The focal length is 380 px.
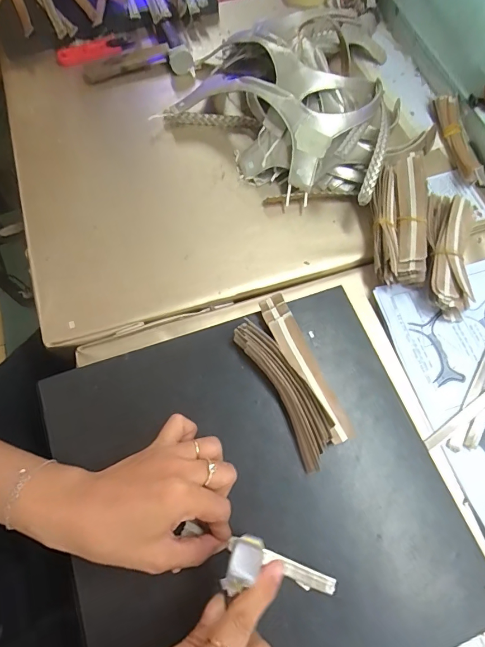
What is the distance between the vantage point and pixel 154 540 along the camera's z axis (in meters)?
0.255

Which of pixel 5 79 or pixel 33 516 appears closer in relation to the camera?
pixel 33 516

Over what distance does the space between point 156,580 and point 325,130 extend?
1.479 feet

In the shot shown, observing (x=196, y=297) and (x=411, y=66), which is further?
(x=411, y=66)

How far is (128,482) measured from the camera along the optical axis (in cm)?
26.4

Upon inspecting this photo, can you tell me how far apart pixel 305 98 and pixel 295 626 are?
1.625 feet

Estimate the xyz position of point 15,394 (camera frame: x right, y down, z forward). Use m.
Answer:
(-0.311, 0.098, 0.529)

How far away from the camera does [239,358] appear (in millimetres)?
360

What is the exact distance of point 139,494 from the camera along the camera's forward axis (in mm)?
253

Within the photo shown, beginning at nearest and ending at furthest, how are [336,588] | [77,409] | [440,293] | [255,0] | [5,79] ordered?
[336,588] < [77,409] < [440,293] < [5,79] < [255,0]

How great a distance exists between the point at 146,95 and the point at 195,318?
1.066ft

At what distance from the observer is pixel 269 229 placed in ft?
1.438

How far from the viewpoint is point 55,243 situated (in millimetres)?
424

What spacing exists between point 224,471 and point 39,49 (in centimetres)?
61.1

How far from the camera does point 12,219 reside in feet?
3.537

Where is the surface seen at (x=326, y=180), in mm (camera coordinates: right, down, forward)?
(99, -169, 455)

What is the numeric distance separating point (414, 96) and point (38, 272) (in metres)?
0.531

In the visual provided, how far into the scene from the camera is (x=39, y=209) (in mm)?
454

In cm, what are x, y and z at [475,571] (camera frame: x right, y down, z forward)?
(18.3, 19.5, 30.3)

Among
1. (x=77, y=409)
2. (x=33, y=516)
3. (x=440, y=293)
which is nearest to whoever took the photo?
(x=33, y=516)

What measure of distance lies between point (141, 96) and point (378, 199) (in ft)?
1.118

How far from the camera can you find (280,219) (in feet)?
1.450

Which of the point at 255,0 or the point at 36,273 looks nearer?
the point at 36,273
